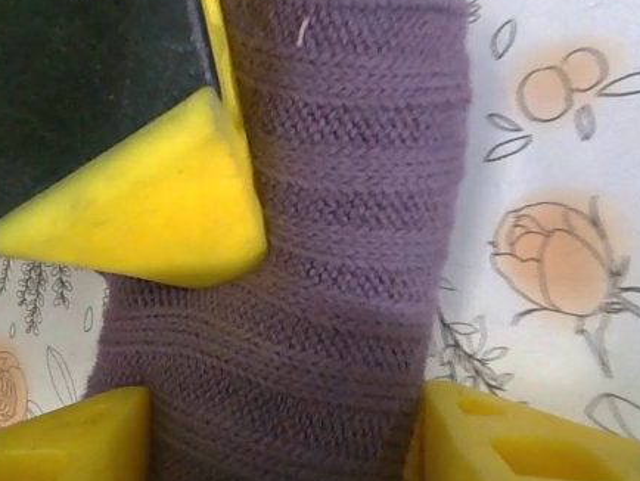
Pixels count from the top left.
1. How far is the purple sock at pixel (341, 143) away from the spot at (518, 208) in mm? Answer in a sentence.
The direct distance between the purple sock at pixel (341, 143) and the spot at (518, 208) works out to 35 mm.
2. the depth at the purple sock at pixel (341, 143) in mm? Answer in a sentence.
The depth at the purple sock at pixel (341, 143) is 78 mm.
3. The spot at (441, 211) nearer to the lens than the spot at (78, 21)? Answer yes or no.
no
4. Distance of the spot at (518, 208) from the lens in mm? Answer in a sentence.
The spot at (518, 208) lies at roughly 96 mm from the camera.
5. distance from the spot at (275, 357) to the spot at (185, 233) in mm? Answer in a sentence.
The real-world distance between the spot at (275, 357) and the spot at (185, 233) is approximately 22 mm.
